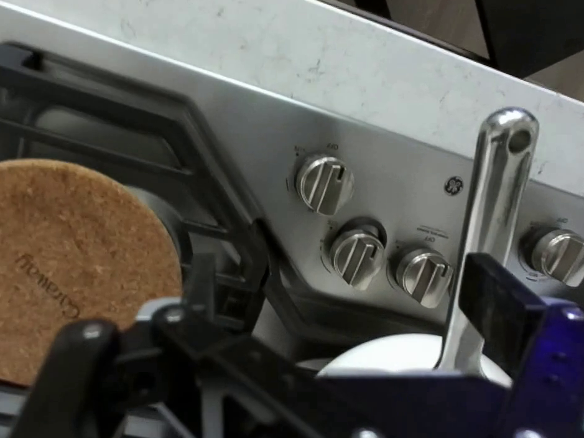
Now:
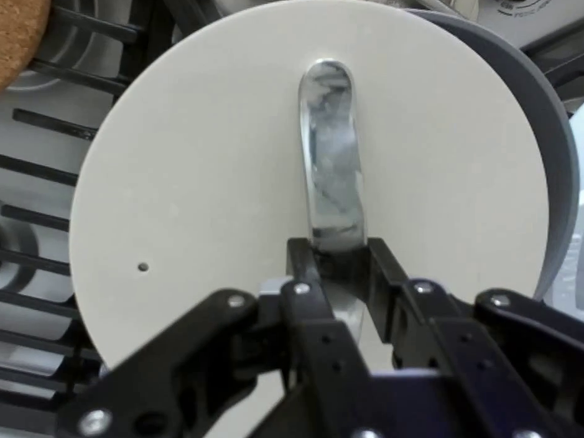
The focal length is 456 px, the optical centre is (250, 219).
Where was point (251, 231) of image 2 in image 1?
out of view
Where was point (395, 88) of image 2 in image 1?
out of view
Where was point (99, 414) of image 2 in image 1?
on the gripper
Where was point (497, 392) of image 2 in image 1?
on the gripper
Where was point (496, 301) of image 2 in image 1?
on the gripper
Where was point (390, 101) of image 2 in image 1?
out of view
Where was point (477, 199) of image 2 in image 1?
out of view
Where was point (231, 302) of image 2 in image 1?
on the gripper
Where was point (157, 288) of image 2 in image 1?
out of view
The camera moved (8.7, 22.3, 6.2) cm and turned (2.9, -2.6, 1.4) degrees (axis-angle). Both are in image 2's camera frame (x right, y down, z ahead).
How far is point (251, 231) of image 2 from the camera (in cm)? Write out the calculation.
In image 1: out of view, so can't triangulate
Depth by eye ~ 18.1 cm
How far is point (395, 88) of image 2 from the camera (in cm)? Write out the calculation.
In image 1: out of view, so can't triangulate
Depth by eye ~ 16.8 cm
